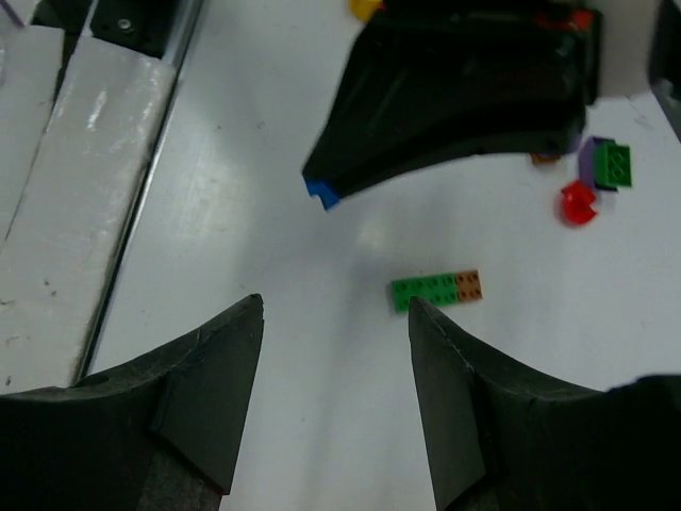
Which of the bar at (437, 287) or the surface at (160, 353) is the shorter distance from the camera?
the surface at (160, 353)

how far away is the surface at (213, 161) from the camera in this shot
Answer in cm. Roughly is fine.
41 cm

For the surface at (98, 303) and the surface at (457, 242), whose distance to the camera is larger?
the surface at (457, 242)

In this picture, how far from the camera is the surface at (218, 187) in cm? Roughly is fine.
41 cm

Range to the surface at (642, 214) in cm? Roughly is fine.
49 cm

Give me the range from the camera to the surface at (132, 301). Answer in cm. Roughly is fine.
38 cm

